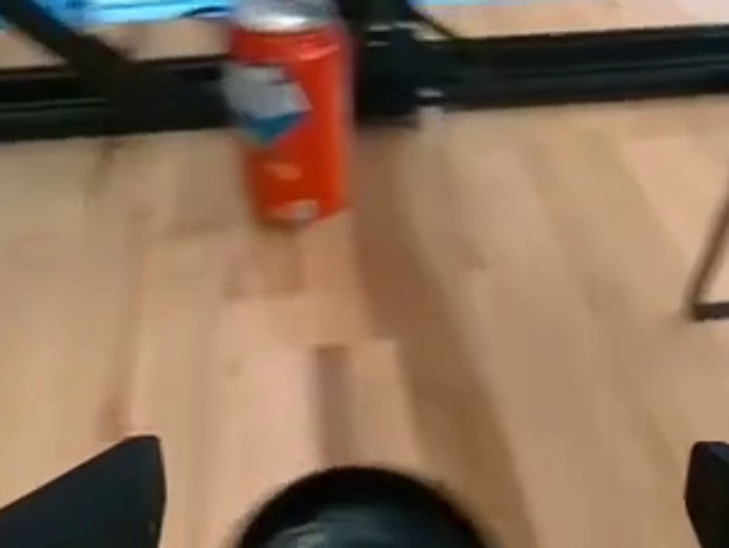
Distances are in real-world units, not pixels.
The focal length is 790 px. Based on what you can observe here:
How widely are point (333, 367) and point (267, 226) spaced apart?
0.402 ft

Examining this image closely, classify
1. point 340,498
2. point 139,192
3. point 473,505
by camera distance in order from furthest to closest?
point 139,192 > point 473,505 > point 340,498

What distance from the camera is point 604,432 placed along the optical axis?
0.36 meters

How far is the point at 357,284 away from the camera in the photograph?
17.32 inches

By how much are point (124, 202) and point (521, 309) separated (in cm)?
25.8

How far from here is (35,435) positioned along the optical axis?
1.191 feet

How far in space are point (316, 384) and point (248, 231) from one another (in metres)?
0.13

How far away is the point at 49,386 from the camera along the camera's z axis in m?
0.39

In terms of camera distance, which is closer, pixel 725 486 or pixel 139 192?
pixel 725 486

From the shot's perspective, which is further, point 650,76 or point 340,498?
point 650,76

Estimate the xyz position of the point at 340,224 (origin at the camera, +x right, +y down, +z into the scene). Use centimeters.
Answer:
(-1.5, -2.9, 48.2)

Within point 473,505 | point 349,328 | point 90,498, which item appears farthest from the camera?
point 349,328

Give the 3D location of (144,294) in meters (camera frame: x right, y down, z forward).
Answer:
(-0.122, 0.012, 0.437)

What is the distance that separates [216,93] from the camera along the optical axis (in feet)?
1.84

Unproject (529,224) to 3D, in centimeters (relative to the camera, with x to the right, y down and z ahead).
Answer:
(10.0, -2.9, 48.1)

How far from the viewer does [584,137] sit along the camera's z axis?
0.55 m

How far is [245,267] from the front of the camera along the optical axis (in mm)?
452

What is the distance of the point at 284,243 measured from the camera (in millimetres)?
469

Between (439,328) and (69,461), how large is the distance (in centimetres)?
19.3

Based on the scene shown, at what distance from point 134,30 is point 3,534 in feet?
2.22

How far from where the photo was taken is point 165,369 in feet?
1.29

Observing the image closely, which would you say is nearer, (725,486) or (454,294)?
(725,486)

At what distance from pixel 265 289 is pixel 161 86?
197 mm
